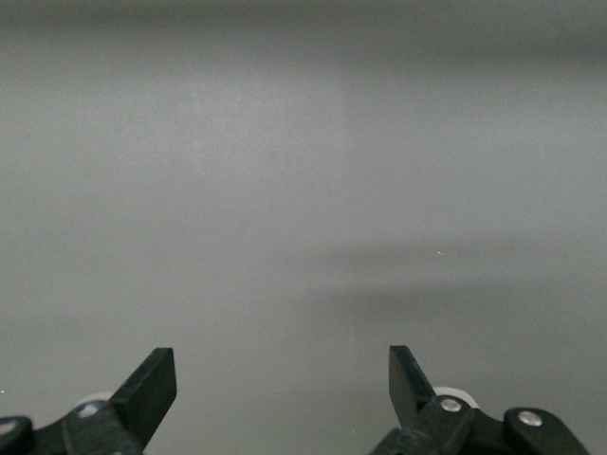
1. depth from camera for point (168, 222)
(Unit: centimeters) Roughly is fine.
roughly 55 centimeters
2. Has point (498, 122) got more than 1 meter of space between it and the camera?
no
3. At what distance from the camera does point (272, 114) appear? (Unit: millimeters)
roughly 521 millimeters
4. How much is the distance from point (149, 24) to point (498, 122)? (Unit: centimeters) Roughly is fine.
roughly 51 centimeters
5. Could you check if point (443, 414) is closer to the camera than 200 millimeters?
yes
